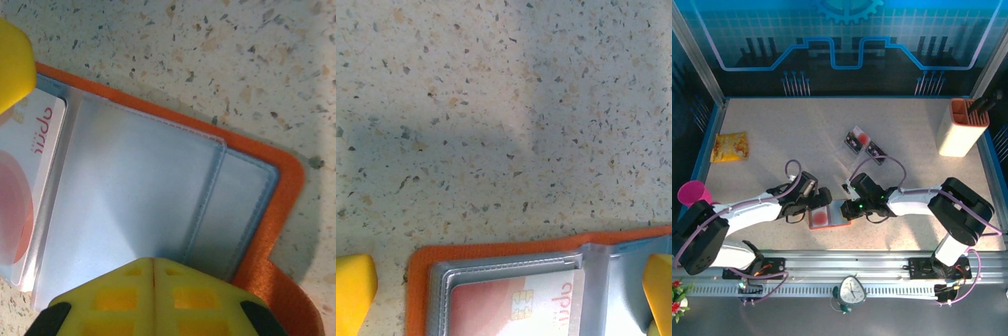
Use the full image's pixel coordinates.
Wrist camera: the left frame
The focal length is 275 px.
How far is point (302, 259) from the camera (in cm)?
7.5
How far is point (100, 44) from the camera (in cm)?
11.1
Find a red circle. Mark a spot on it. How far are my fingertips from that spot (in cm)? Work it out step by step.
Where the fingertips would meet: pixel (154, 272), depth ~ 9.3 cm
Red circle: pixel (10, 182), depth ~ 12.4 cm
Forward = object depth - fingertip depth = 12.4 - 9.3 = 3.1 cm
Right of the fingertips ~ -6.5 cm
Down from the fingertips ~ -2.9 cm
Distance = sqrt(forward**2 + right**2 + down**2) = sqrt(3.1**2 + (-6.5)**2 + (-2.9)**2) = 7.8 cm
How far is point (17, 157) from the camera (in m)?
0.121
